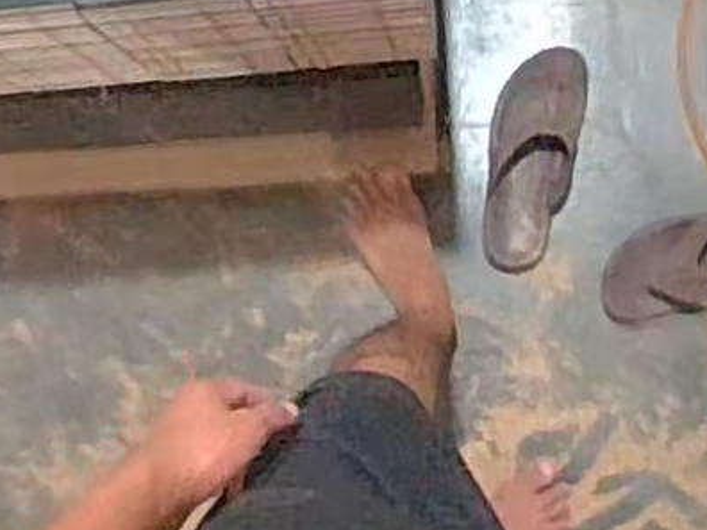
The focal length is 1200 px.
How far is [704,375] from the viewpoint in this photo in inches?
54.82

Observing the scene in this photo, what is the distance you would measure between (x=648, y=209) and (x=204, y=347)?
0.554m

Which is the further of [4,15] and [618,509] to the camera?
[618,509]

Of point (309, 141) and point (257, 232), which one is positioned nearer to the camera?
point (309, 141)

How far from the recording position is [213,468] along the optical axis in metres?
0.656

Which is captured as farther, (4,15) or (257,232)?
(257,232)

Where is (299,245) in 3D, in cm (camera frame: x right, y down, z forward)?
(-6.6, -2.3, 146.1)

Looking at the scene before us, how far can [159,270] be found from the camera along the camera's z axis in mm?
1486

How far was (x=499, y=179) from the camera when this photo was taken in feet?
4.607

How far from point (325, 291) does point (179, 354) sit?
7.63 inches

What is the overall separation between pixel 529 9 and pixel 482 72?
93 millimetres

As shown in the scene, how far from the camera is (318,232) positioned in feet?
4.789

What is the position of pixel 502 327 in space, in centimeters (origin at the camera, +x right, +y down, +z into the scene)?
(17.7, 7.4, 141.9)

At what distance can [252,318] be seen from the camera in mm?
1467

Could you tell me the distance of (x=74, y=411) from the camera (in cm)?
147.5

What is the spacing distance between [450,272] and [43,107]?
0.505 m

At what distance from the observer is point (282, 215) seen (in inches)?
57.24

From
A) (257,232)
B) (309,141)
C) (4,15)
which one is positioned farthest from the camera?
(257,232)

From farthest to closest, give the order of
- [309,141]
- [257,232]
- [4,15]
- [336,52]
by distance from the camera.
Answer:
[257,232] > [309,141] > [336,52] > [4,15]

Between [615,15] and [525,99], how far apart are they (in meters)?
0.153

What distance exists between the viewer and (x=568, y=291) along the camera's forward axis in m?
1.404

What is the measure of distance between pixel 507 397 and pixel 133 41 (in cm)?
63.3

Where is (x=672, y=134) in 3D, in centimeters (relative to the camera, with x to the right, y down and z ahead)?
(37.7, -15.4, 142.8)
